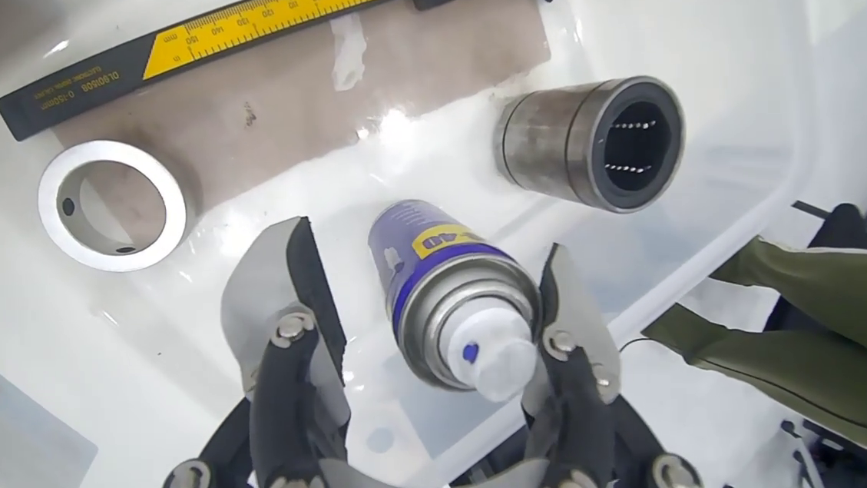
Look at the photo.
Operator: Determine the length of the dark steel cylindrical linear bearing.
Robot: Approx. 0.084 meters.
Operator: For a two-finger grasp, how wide is the dark steel cylindrical linear bearing?
Robot: Approx. 0.049 meters.
Operator: Which is at less depth: the blue-and-yellow spray can or the dark steel cylindrical linear bearing?
Robot: The blue-and-yellow spray can.
Operator: What depth would a depth sensor at the camera report for the black-and-yellow digital caliper?
Robot: Approx. 0.140 meters.
